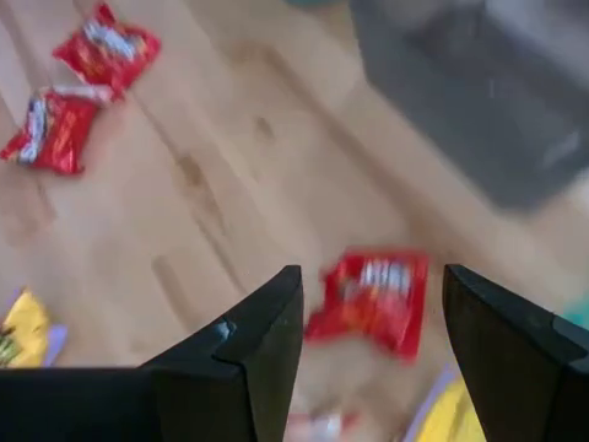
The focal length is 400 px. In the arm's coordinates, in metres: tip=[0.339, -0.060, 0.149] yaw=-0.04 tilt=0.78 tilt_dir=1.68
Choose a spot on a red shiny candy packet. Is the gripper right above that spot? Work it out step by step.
Red shiny candy packet: pixel (371, 298)
Where the gripper would land: (397, 343)
Offset right in the picture ≈ -0.014 m
Offset up in the picture ≈ 0.025 m
Picture right, in the arm's axes = (cos(yaw), sin(yaw)) = (cos(-0.04), sin(-0.04)) = (0.999, -0.040)
Picture up, in the arm's axes = (-sin(yaw), cos(yaw)) = (0.040, 0.999)
Move = offset right * picture right + offset up * picture up = -0.014 * (0.999, -0.040) + 0.025 * (0.040, 0.999) = (-0.013, 0.026) m
Goal = tip + move = (0.339, -0.060) + (-0.013, 0.026) = (0.326, -0.034) m
Distance to move = sqrt((-0.013)^2 + 0.026^2) = 0.029 m
Lined up (within 0.02 m)? 0.029 >= 0.02, so no
